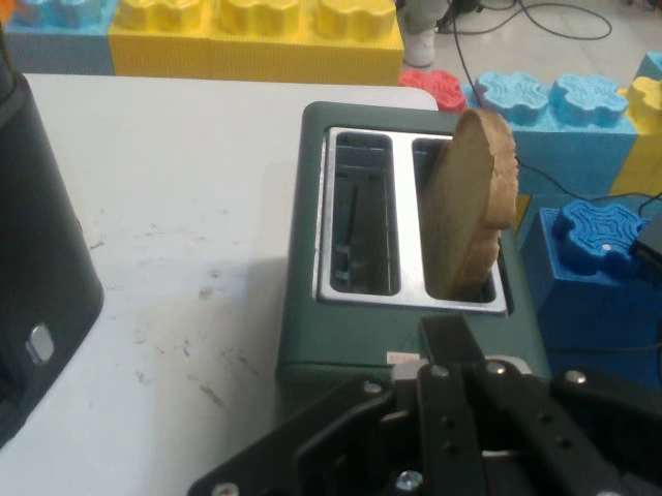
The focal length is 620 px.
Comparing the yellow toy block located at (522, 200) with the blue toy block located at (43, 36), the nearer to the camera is the blue toy block.
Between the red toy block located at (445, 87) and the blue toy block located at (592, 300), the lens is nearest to the blue toy block.
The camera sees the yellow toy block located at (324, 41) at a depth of 39.7 inches.
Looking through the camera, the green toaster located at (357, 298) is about 12.1 inches away.
